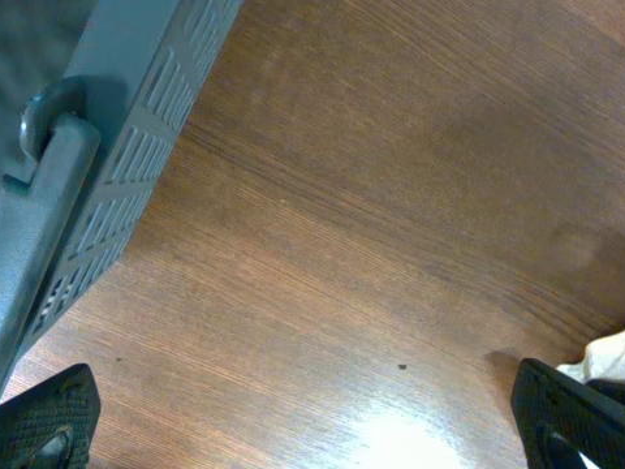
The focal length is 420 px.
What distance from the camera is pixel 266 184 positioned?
373mm

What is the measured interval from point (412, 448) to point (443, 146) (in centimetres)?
29.5

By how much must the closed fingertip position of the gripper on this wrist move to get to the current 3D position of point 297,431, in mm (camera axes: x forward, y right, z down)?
(305, -13, 154)

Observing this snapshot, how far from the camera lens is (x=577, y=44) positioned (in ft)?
1.293

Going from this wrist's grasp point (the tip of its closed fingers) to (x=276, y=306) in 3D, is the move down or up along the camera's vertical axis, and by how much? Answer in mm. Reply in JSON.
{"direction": "down", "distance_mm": 32}

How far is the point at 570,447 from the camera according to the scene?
0.081 meters

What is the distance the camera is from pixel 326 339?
39.4 cm

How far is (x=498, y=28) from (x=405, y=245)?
0.215 m

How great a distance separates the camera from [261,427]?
39.6 centimetres

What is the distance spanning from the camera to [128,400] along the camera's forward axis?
378mm

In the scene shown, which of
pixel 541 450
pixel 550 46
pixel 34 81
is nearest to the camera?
pixel 541 450

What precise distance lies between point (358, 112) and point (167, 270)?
219 millimetres

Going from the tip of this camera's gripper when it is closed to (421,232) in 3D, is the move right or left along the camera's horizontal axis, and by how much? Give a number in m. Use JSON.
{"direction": "right", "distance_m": 0.103}

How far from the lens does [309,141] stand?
1.227 ft

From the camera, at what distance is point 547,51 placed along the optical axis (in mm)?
391

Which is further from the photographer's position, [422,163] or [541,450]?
[422,163]

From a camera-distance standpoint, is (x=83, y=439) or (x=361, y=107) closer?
(x=83, y=439)

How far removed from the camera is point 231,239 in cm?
37.4

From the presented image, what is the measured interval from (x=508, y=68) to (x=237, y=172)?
0.266 m

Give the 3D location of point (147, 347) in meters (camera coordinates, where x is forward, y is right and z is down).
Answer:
(0.376, -0.147, 0.101)

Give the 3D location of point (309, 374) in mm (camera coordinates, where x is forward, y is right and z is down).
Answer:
(396, -3, 131)

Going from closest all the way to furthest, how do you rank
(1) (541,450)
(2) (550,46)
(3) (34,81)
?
(1) (541,450)
(3) (34,81)
(2) (550,46)

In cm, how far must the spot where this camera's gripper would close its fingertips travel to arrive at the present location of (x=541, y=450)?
5.0

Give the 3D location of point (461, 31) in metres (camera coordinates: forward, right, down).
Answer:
(0.380, 0.134, -0.183)

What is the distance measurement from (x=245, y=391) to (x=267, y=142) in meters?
0.228

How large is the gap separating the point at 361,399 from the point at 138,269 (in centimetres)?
23.9
